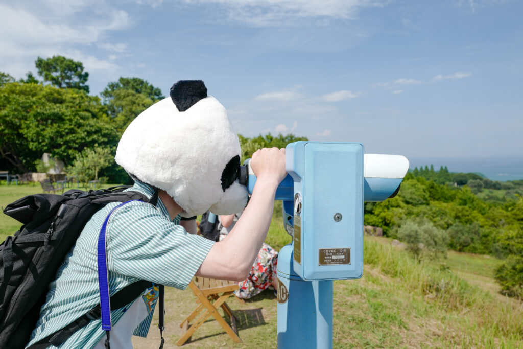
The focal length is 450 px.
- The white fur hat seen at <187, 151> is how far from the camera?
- approximately 1.236m
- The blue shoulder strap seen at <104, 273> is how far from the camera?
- approximately 1.108m
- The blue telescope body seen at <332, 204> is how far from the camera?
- approximately 1.311m
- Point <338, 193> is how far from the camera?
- approximately 1.313m
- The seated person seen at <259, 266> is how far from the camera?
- approximately 3.573m
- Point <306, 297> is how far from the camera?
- approximately 1.483m
